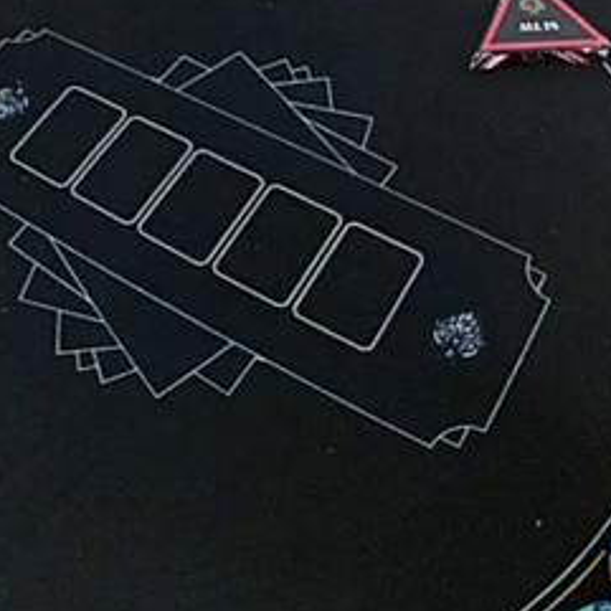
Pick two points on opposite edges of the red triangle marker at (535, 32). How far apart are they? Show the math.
Actual span ≈ 5.2 cm
Endpoints: (494, 14), (596, 58)
Apparent span = √((596 − 494)² + (58 − 14)²) = 111 px
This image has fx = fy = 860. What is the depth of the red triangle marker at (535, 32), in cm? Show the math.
Distance = focal length × actual span / apparent span = 860 × 5.2 / 111 = 40.3 cm
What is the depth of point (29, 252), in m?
0.325
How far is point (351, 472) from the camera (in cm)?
28.3
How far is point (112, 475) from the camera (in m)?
0.280
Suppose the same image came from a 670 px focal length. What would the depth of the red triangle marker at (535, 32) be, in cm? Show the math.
Distance = focal length × actual span / apparent span = 670 × 5.2 / 111 = 31.4 cm
